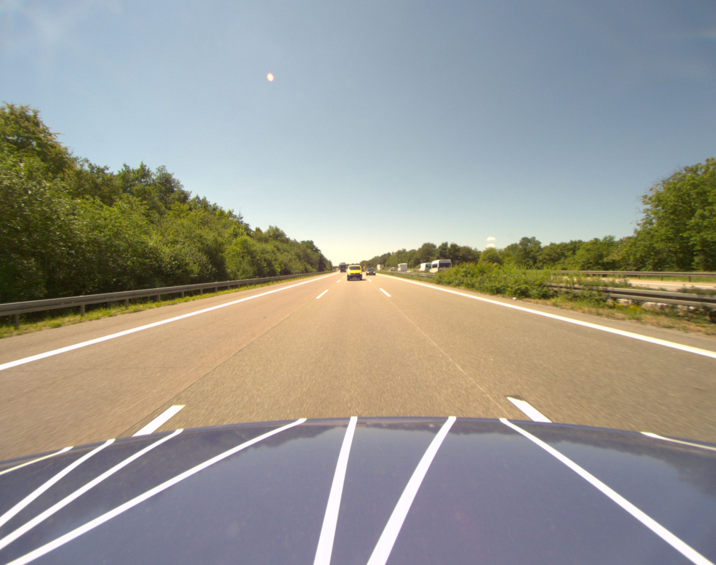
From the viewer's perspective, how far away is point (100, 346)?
6.97 meters

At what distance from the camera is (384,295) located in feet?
55.2

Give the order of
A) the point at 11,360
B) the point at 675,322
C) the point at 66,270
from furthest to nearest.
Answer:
the point at 66,270 → the point at 675,322 → the point at 11,360

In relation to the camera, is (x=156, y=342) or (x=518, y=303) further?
(x=518, y=303)

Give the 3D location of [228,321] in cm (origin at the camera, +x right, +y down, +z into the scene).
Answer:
(-422, 127, 946)

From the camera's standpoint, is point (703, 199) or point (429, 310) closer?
point (429, 310)

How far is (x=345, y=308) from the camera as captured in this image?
11760mm

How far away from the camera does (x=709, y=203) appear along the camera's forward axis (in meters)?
29.4

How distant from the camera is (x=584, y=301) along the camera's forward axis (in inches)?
409

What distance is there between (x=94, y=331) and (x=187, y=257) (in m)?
19.2

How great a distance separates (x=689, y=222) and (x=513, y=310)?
31.9 metres

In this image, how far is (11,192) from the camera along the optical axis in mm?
11111

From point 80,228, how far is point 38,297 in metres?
4.37

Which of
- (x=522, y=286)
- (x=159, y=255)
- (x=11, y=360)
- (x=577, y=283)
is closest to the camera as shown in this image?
(x=11, y=360)

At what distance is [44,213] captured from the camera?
14.9 metres

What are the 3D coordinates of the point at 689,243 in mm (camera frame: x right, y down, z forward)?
(31269, -3692, 27697)

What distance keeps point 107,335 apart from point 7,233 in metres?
9.98

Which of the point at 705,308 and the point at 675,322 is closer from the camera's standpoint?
the point at 705,308

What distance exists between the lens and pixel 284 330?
25.9 feet

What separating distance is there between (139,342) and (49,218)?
11989mm

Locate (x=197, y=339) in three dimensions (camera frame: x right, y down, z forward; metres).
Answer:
(-3.97, 1.40, 7.20)

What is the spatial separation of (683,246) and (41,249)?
52.7m

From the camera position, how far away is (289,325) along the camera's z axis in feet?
28.2
